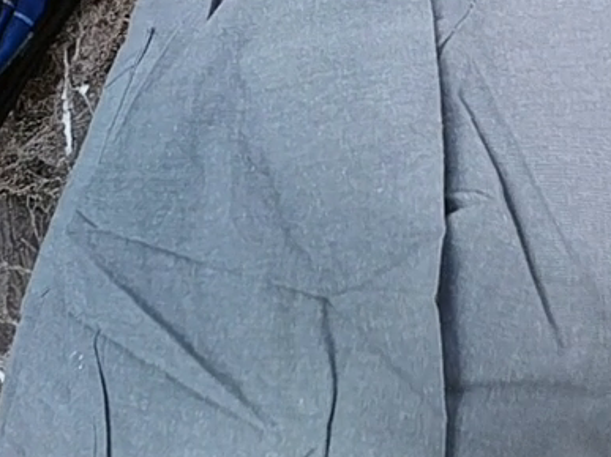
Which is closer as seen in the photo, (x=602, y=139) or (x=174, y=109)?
(x=602, y=139)

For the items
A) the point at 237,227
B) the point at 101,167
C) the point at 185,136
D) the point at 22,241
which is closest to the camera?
the point at 237,227

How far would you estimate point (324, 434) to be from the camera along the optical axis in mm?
159

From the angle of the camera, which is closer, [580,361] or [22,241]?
[580,361]

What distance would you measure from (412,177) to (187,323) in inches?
3.74

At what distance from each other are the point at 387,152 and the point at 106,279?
123mm

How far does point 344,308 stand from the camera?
0.169 meters

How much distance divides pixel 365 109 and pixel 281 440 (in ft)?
0.370

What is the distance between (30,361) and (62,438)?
4.3 cm

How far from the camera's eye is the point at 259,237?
187 mm

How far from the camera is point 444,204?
161 millimetres

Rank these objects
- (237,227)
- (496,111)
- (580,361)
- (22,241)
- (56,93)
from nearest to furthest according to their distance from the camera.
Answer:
(580,361) → (496,111) → (237,227) → (22,241) → (56,93)

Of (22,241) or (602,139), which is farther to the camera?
(22,241)

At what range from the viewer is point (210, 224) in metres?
0.196

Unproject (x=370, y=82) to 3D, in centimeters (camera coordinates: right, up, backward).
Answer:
(2.3, 5.0, -18.2)

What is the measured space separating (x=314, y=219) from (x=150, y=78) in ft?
0.375

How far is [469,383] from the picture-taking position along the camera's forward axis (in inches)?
5.73

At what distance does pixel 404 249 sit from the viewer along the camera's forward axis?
0.529ft

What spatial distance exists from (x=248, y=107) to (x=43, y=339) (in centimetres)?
13.8

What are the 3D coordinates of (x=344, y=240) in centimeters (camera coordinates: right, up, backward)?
(1.3, -0.4, -17.4)

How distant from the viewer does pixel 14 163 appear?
284mm

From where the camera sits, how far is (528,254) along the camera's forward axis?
0.148m

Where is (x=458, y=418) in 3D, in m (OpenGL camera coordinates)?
(0.045, -0.053, -0.144)
